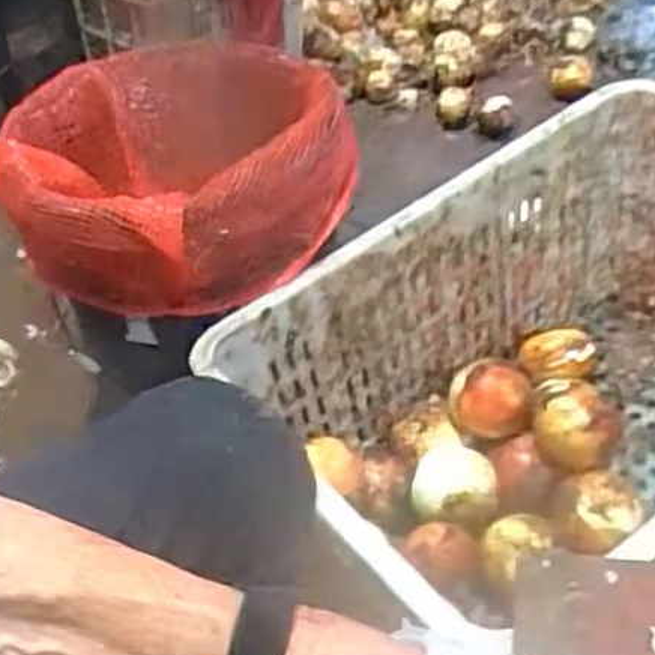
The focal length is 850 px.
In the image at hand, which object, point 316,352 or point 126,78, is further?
point 126,78

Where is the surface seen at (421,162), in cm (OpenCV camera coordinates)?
(16.0, -28.3, 151.7)

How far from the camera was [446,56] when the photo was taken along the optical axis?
1.644 metres

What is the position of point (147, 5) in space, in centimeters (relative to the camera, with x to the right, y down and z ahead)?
(-27.6, -49.1, 131.3)

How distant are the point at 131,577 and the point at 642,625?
0.281 m

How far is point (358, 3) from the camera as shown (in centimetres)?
173.9

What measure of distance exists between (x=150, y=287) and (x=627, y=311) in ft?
1.916

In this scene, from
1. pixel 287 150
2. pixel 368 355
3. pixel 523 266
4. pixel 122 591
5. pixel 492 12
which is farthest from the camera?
pixel 492 12

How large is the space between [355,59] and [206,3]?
0.309 m

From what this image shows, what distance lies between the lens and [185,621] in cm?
29.6

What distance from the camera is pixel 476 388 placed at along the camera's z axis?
2.606 ft

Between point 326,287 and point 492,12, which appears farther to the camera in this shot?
point 492,12

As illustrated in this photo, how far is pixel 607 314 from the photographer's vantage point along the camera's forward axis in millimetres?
997

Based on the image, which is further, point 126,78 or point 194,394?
point 126,78

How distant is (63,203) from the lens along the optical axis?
2.171ft

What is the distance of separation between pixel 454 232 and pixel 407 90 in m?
0.845

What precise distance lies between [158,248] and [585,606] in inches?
15.59

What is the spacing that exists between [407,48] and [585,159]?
900 millimetres

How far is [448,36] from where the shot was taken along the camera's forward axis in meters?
1.692

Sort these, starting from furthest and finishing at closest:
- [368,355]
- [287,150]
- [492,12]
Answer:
[492,12]
[368,355]
[287,150]

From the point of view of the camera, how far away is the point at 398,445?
83.3cm

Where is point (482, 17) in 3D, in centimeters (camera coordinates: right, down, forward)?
(30.2, -60.9, 176.0)

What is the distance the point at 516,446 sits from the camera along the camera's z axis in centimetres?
80.6
